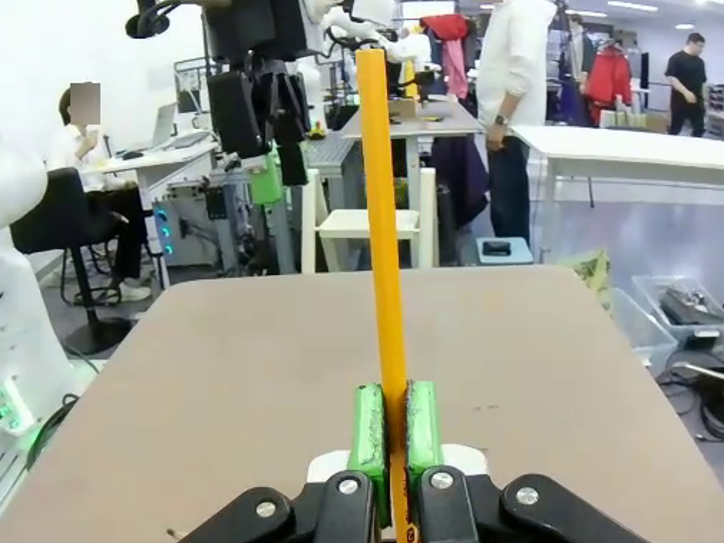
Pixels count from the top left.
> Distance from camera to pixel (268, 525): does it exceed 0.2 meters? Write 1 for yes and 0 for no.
0
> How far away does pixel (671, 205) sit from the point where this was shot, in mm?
Its depth is about 3825 millimeters.
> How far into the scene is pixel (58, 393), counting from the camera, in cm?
That's 66.5 centimeters.
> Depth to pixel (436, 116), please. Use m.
2.414 meters, roughly.
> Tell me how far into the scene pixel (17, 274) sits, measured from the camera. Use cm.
About 60.0 centimeters.
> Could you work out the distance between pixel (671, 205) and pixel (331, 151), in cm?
Approximately 307.6 centimeters.
